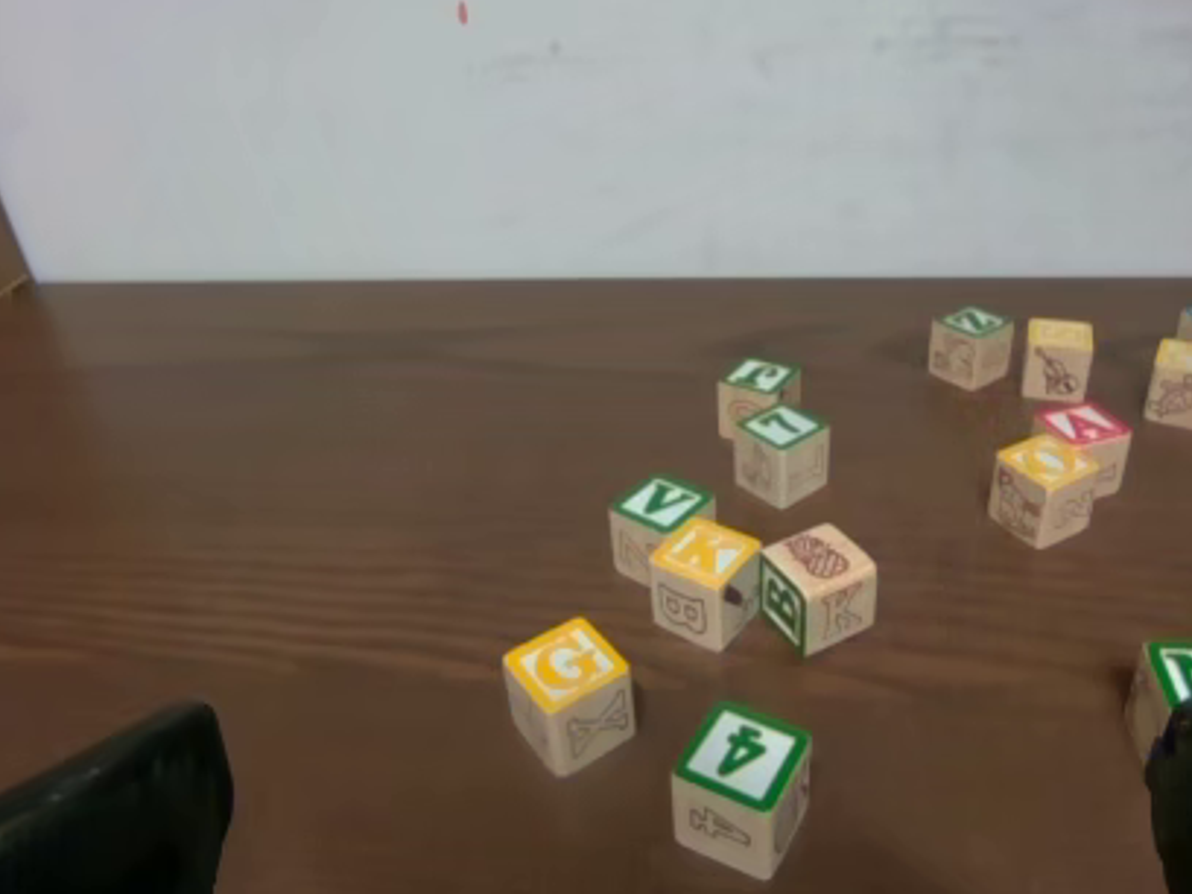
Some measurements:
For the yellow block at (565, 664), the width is three centimetres.
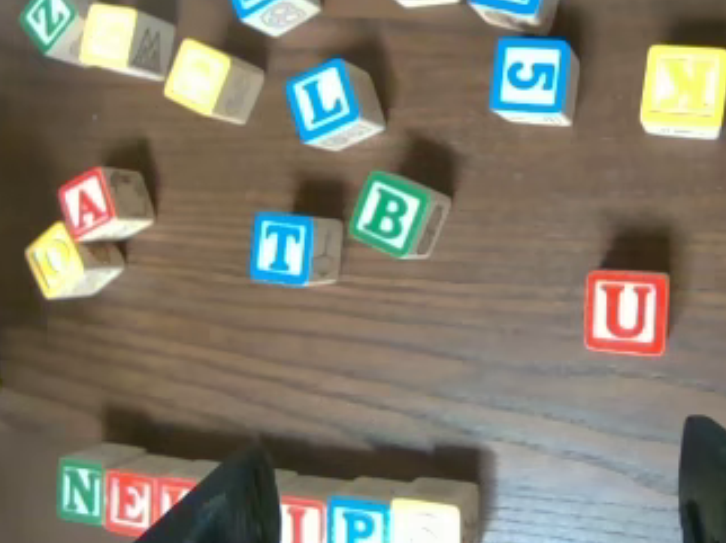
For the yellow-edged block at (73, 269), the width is four centimetres.
